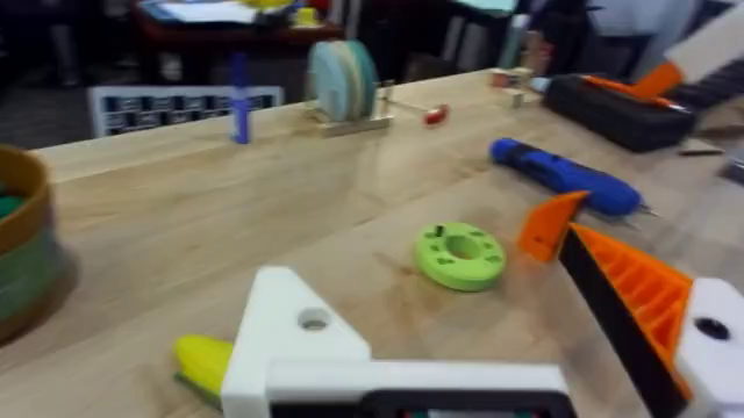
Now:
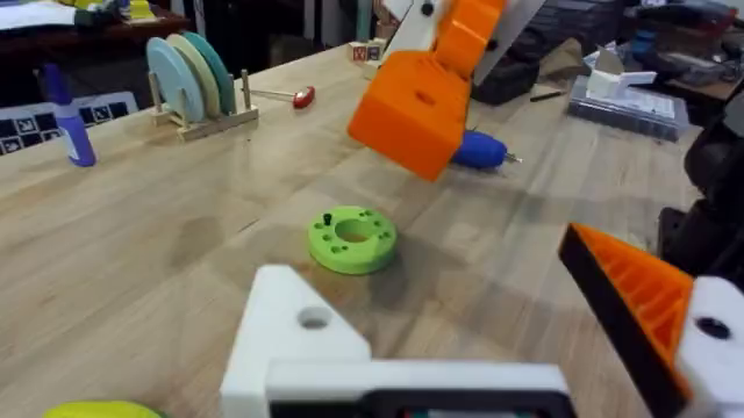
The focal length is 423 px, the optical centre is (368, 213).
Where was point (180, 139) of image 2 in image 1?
[320, 134]
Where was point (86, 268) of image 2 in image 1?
[228, 227]
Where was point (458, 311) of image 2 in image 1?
[555, 352]
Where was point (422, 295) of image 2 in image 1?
[519, 326]
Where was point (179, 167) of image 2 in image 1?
[314, 158]
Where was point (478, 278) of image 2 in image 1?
[583, 325]
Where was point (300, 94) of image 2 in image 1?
[433, 111]
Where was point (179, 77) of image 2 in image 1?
[333, 79]
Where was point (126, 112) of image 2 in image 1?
[273, 103]
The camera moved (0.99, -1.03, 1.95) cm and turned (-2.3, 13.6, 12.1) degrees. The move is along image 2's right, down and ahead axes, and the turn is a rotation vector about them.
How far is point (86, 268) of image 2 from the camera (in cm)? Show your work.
Match in image 1: (228, 227)
Lens distortion: small
Corrected for the turn = (228, 227) rotated by (2.3, -13.6, -12.1) degrees = (111, 254)
Shift in x = 111 - 86 = 25 px
Pixels from centre = 111 - 368 = -257 px
Depth = (focal length × move right - pixels from centre × move ahead) / shift = (423 × 0.99 - (-257) × 1.95) / 25 = (418.77 - (-501.15)) / 25 = 919.92 / 25 = 36.8 cm
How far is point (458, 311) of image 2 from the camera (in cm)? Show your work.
Match in image 1: (555, 352)
Lens distortion: small
Corrected for the turn = (555, 352) rotated by (2.3, -13.6, -12.1) degrees = (464, 295)
Shift in y = 295 - 311 = -16 px
Pixels from centre = 295 - 213 = 82 px
Depth = (focal length × move down - pixels from centre × move ahead) / shift = (423 × (-1.03) - 82 × 1.95) / (-16) = (-435.69 - 159.9) / (-16) = -595.59 / (-16) = 37.2 cm
